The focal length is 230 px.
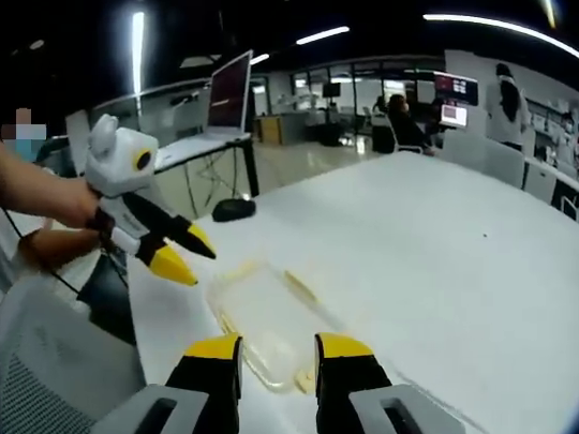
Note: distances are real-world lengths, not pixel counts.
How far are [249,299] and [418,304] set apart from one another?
0.222 m

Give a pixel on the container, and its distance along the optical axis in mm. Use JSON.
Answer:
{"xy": [262, 312], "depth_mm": 258}

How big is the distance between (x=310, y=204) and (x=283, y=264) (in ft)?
0.704

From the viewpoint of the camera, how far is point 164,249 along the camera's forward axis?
0.631ft

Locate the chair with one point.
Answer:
(47, 392)

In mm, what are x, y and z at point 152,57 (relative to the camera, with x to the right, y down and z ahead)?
(-2566, -3168, 2974)

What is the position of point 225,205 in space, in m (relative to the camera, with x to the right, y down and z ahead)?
(-0.137, -0.026, 0.476)

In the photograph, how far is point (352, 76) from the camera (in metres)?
4.584

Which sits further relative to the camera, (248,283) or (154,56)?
(154,56)

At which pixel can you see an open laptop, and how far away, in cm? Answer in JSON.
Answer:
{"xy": [229, 92], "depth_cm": 58.2}

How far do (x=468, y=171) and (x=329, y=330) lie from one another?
3.052 ft

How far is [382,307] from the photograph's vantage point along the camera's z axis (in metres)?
0.249

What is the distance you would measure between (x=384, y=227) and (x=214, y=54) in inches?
207.55

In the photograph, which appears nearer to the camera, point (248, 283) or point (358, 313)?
point (358, 313)

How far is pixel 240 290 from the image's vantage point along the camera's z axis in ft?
0.956

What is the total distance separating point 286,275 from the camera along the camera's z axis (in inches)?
12.36

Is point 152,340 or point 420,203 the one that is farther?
point 420,203

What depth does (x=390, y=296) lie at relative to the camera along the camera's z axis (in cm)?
26.1

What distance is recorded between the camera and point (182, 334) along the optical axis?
0.736ft

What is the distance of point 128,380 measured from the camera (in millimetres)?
153
